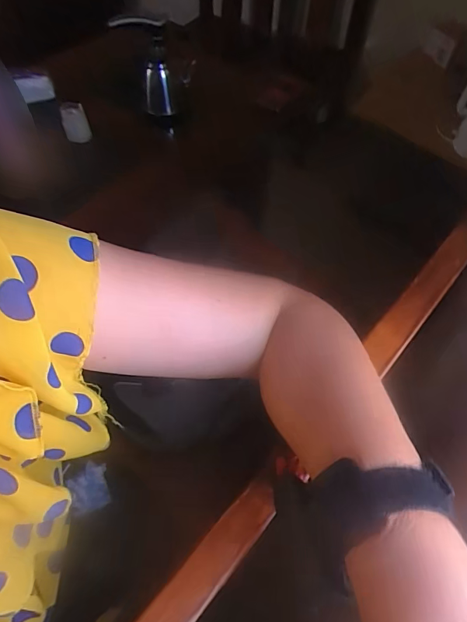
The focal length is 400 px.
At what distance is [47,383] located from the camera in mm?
209

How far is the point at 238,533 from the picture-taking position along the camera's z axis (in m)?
0.29

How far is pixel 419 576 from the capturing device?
6.48 inches

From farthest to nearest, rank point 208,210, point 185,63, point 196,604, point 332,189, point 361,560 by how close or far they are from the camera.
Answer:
point 332,189 > point 208,210 > point 185,63 > point 196,604 > point 361,560

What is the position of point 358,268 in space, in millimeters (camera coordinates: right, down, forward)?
(677, -233, 2183)

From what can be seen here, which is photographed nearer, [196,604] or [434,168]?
[196,604]

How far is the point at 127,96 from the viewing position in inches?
47.20

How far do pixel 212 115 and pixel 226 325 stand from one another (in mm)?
1162

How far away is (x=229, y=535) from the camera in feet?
0.96

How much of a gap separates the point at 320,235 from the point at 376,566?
2062 millimetres

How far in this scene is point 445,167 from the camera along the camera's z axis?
1588mm

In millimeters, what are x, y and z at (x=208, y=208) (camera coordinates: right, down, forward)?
(-91, -371, 1447)

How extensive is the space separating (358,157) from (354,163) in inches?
1.44

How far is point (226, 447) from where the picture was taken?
81.4 centimetres

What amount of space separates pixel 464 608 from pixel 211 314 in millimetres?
188

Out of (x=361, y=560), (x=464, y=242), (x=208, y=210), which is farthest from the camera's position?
(x=208, y=210)

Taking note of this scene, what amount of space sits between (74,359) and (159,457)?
74.1 centimetres

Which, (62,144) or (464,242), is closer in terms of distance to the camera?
(464,242)

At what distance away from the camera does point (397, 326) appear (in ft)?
1.10

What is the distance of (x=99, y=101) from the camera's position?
1.22m

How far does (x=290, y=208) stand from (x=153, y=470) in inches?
59.70

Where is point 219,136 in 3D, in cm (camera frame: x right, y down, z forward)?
(-4.9, -59.2, 136.6)

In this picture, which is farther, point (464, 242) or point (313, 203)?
point (313, 203)
